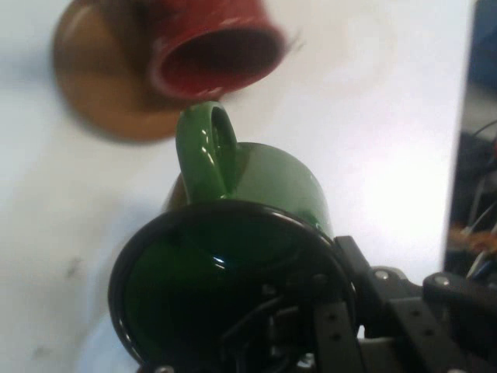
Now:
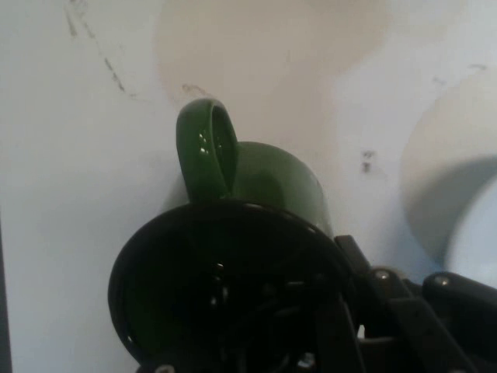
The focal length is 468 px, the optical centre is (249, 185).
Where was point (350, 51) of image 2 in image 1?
[83, 176]
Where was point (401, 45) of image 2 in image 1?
[121, 182]
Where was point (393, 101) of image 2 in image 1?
[106, 221]
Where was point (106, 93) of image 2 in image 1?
out of view
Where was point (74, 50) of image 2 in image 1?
out of view
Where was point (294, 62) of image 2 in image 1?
[39, 173]
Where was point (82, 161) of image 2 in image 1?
out of view
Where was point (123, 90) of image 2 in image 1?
out of view
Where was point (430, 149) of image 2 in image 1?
hidden
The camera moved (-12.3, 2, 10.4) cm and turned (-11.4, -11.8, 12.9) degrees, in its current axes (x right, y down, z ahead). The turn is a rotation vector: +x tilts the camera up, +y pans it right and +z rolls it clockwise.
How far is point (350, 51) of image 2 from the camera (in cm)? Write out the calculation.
Match in image 1: (83, 176)
Lens distortion: small
With the camera's turn undone = (83, 176) rotated by (11.4, 11.8, -12.9) degrees = (175, 110)
Parallax in x = 175 - 350 = -175 px
Pixels from centre = 175 - 249 = -74 px
Depth = (focal length * move right - pixels from centre * move ahead) / parallax = (468 * (-12.3) - (-74) * 10.4) / (-175) = (-5756.4 - (-769.6)) / (-175) = -4986.8 / (-175) = 28.5 cm
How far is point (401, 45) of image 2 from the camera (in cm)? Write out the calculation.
Match in image 1: (121, 182)
Lens distortion: small
With the camera's turn undone = (121, 182) rotated by (11.4, 11.8, -12.9) degrees = (211, 107)
Parallax in x = 211 - 401 = -190 px
Pixels from centre = 211 - 249 = -38 px
Depth = (focal length * move right - pixels from centre * move ahead) / parallax = (468 * (-12.3) - (-38) * 10.4) / (-190) = (-5756.4 - (-395.2)) / (-190) = -5361.2 / (-190) = 28.2 cm
